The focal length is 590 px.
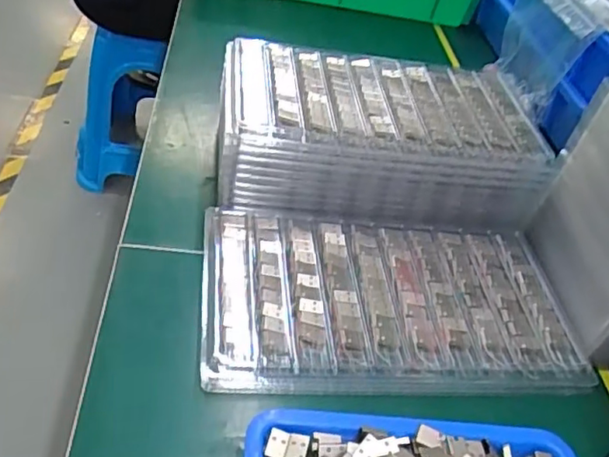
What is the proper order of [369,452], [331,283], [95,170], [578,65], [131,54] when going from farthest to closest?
[95,170] > [131,54] > [578,65] > [331,283] > [369,452]

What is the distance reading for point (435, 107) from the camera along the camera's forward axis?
0.56 m

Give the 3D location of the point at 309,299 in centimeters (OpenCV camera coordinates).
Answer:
(0.4, 5.4, 45.3)

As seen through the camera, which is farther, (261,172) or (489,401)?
(261,172)

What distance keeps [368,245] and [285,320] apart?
0.376 feet

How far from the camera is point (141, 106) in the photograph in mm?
1791

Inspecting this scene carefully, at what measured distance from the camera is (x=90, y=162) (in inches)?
63.30

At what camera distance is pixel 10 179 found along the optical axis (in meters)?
1.58

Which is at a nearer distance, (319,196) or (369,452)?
(369,452)

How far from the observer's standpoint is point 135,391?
1.295 ft

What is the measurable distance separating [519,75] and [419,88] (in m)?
0.23

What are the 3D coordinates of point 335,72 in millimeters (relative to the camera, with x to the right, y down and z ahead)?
(30, -150, 571)

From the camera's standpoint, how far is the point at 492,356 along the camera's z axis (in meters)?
0.45

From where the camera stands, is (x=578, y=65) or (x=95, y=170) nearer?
(x=578, y=65)

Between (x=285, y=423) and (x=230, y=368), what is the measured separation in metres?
0.06

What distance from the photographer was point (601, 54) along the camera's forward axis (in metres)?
0.65

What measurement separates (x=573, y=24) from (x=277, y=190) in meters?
0.38

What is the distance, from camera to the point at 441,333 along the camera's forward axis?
0.45 m

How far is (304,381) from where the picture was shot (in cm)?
41.1

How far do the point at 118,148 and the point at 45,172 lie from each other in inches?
12.17

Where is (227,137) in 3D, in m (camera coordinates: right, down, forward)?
(-0.062, -0.074, 0.478)

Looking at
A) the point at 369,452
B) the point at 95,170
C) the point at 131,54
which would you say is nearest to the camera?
the point at 369,452

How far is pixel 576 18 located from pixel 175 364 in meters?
0.53
